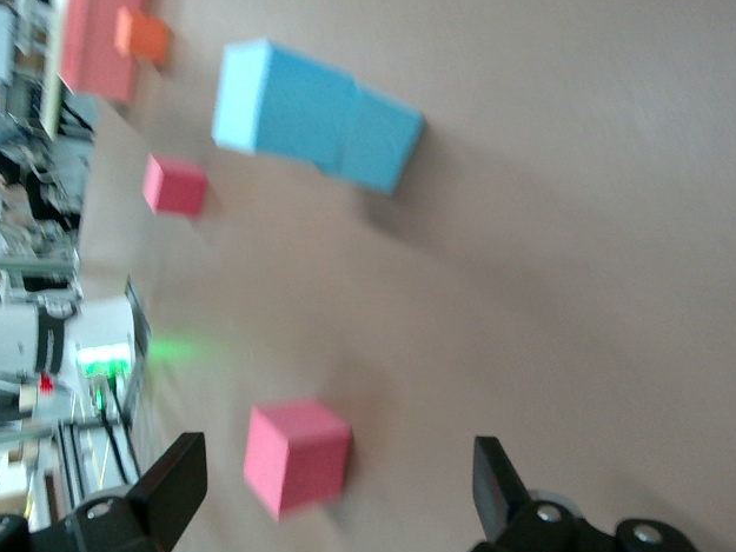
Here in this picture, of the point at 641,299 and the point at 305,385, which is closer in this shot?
the point at 641,299

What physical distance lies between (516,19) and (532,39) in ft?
0.067

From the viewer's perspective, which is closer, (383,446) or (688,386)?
(688,386)

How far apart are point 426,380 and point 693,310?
161 mm

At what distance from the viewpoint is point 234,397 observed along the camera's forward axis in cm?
52.4

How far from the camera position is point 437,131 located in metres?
0.312

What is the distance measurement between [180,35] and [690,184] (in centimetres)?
78.7

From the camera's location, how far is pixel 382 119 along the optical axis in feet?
1.006

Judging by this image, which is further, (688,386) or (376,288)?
(376,288)

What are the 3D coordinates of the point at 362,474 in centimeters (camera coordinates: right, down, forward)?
(-0.5, 15.3, 34.9)

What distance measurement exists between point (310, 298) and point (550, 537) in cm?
33.8

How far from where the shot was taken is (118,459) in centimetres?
82.7

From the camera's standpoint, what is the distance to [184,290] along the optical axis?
26.37 inches

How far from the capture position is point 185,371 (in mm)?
649

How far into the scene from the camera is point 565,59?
24.4 centimetres

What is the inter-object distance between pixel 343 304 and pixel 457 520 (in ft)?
0.592

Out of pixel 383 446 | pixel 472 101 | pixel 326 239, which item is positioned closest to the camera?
pixel 472 101

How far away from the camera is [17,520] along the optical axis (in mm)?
102

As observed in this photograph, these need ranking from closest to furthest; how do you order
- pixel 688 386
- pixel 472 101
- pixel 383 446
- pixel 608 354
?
pixel 688 386 < pixel 608 354 < pixel 472 101 < pixel 383 446

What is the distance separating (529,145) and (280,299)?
286 mm

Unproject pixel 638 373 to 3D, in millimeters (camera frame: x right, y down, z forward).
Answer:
(125, 45, 207)

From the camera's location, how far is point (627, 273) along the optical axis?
0.214 m

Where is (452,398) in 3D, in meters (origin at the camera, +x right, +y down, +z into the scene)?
(0.054, 0.078, 0.288)
